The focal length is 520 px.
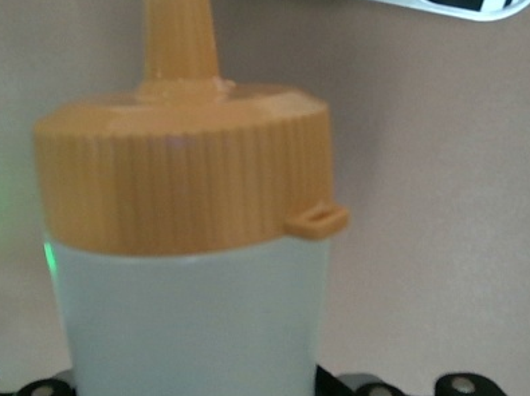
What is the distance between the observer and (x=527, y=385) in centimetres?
32.2

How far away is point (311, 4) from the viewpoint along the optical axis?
22.3 cm

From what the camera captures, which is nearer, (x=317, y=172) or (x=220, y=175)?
(x=220, y=175)

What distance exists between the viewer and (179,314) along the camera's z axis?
0.278ft

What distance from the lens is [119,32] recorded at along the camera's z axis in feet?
0.862

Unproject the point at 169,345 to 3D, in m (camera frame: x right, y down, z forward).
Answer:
(-0.015, 0.024, 0.086)

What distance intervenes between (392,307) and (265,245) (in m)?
0.250

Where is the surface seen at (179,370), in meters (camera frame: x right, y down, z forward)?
(-0.014, 0.028, 0.088)

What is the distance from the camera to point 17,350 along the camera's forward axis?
514 millimetres

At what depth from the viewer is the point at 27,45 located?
287 mm

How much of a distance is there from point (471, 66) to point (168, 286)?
0.184m

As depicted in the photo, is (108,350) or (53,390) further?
(53,390)

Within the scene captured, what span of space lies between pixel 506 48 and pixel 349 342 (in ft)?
0.707

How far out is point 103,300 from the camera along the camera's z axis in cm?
8.5

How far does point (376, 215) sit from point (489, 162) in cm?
6.5

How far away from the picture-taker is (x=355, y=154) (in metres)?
0.262
